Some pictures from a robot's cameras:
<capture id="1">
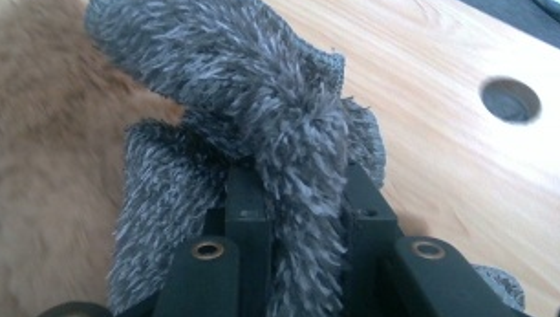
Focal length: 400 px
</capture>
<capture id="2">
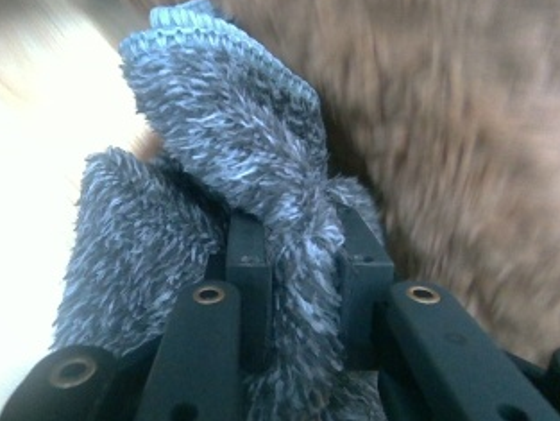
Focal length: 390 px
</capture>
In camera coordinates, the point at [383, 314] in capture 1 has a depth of 8 cm.
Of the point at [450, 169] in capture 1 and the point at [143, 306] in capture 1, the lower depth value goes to the point at [143, 306] in capture 1.
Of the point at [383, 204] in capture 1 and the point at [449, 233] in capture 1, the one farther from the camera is the point at [449, 233] in capture 1.
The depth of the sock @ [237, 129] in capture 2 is 9 cm.
